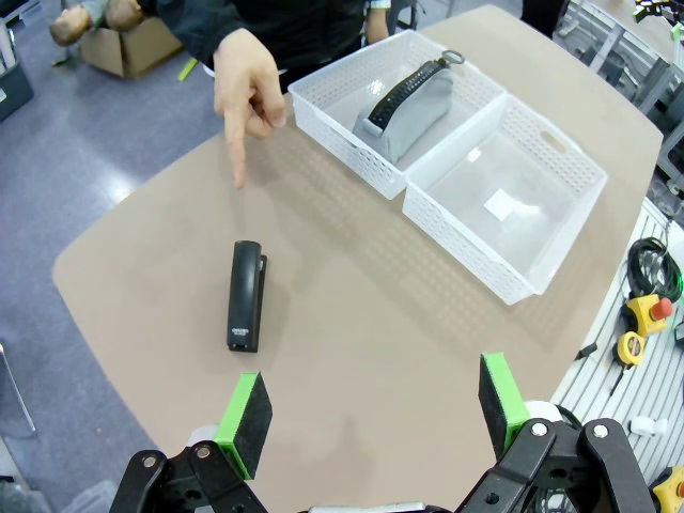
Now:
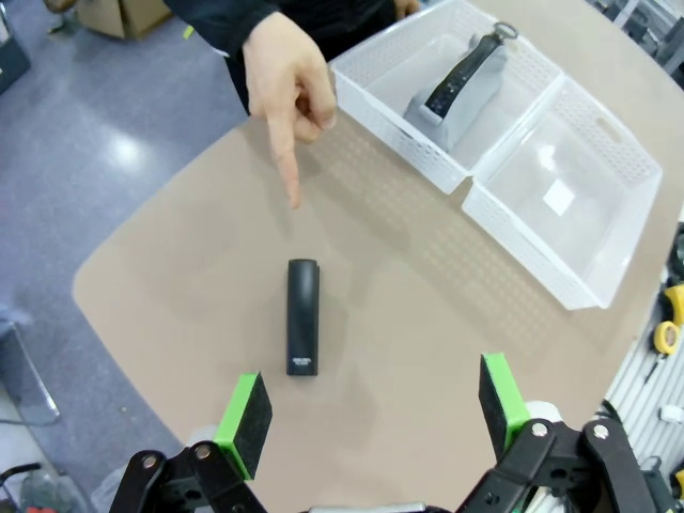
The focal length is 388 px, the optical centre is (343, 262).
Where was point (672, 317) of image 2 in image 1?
[636, 329]
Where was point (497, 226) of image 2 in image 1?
[433, 223]
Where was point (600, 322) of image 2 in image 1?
[546, 319]
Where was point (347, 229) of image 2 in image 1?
[295, 227]
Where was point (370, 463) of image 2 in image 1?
[305, 441]
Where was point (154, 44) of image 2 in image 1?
[151, 84]
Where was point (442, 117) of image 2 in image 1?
[383, 128]
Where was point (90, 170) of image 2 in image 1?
[82, 199]
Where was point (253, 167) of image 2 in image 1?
[218, 174]
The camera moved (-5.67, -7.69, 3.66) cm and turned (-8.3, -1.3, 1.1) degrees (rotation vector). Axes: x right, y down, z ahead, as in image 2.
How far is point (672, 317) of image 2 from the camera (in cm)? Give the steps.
In image 1: (636, 329)
Lens distortion: too large to triangulate
Estimated depth ~ 56.2 cm
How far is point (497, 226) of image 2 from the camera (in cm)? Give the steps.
In image 1: (433, 223)
Lens distortion: too large to triangulate
Estimated depth ~ 42.6 cm
